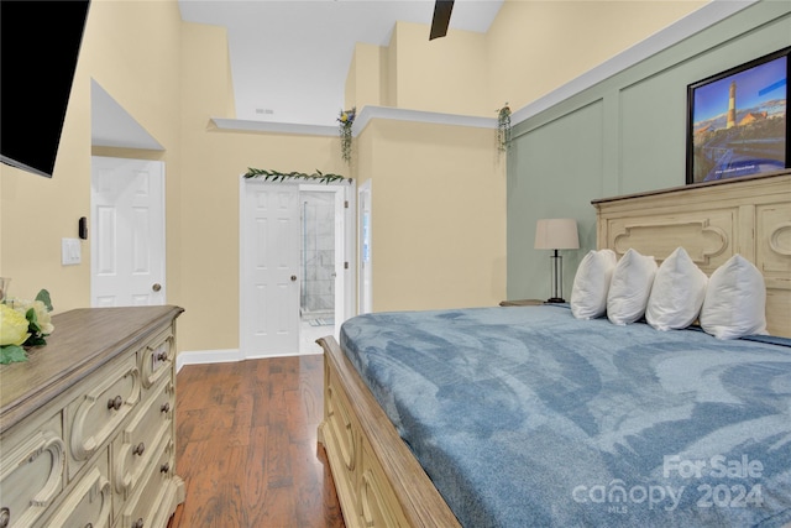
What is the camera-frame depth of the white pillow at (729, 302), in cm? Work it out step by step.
Opposite edges: (735, 254), (735, 339)
Real size across the view ~ 38.0 cm
Size in the image = 339 - 254 = 85 px
Focal length ~ 390 px
Depth = focal length * real size / size in the image = 390 * 38.0 / 85 = 174.4 cm
